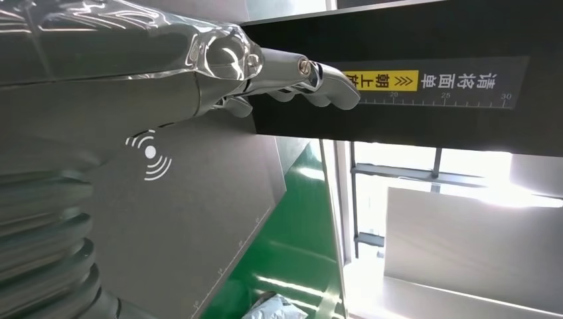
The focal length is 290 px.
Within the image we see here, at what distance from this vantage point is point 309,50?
1.062ft

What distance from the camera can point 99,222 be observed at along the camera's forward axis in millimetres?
230
